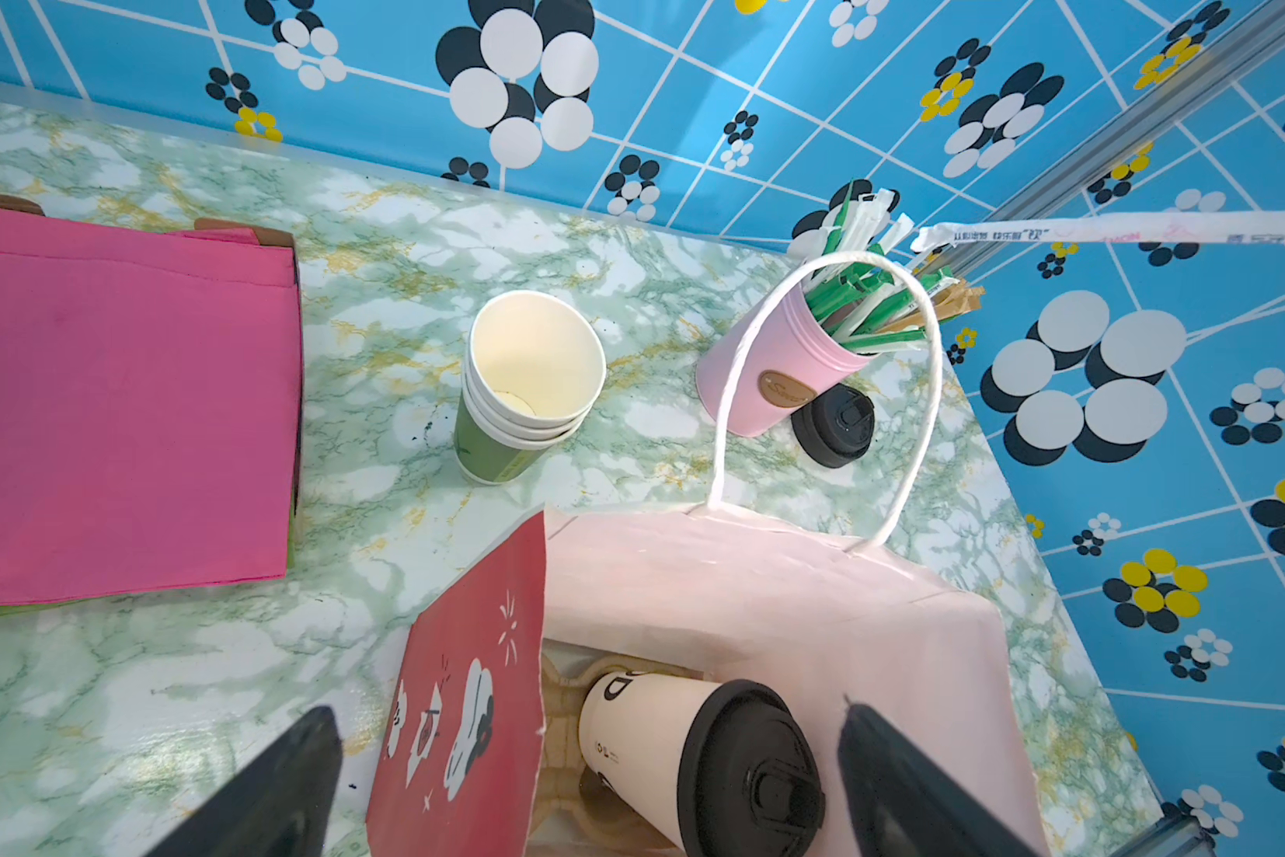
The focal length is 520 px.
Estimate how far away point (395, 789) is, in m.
0.249
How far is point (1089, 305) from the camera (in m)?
0.716
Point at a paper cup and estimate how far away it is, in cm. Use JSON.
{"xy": [536, 360], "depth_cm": 37.0}
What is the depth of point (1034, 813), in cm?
18.9
